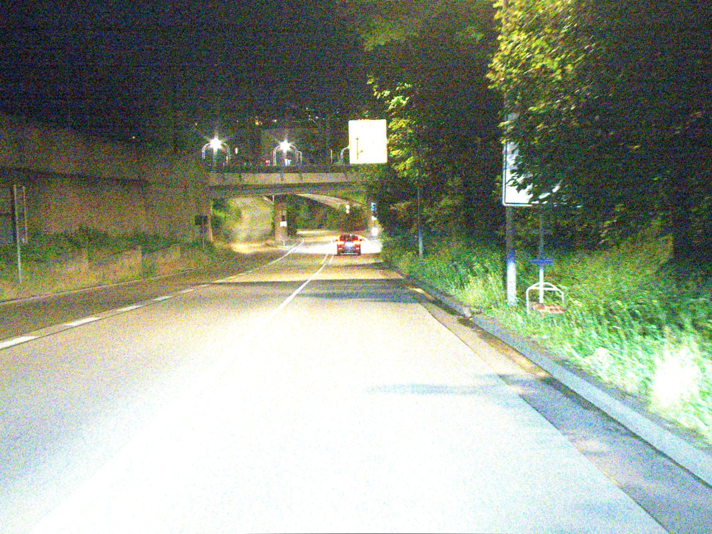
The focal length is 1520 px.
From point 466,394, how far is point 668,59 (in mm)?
6065

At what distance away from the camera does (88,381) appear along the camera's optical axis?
16.6 meters

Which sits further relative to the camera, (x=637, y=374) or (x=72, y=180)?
(x=72, y=180)

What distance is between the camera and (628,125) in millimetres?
17392

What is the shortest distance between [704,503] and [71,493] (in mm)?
3753

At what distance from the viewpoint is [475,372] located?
57.8 ft

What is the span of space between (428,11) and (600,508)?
33.1 meters

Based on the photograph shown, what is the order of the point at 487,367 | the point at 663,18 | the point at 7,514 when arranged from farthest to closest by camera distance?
the point at 487,367, the point at 663,18, the point at 7,514

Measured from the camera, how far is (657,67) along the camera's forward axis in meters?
17.9

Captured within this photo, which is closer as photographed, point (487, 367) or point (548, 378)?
point (548, 378)

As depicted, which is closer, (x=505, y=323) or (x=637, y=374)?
(x=637, y=374)

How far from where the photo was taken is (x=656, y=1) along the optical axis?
16.0 m

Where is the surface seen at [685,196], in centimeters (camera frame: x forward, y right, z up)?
(2011, 435, 93)

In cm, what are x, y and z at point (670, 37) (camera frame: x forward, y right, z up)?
(1772, 367, 266)

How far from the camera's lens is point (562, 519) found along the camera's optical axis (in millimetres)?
8427

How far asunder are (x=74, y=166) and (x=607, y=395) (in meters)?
53.8

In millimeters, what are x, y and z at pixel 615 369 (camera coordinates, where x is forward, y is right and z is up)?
(13670, 2331, -912)

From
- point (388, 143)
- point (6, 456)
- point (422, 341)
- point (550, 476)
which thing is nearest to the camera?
point (550, 476)

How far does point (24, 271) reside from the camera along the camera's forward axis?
4233 cm

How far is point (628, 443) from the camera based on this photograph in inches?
451

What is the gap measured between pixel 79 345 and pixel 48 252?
1079 inches

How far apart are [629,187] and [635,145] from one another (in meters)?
0.69

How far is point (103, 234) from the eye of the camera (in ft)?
214
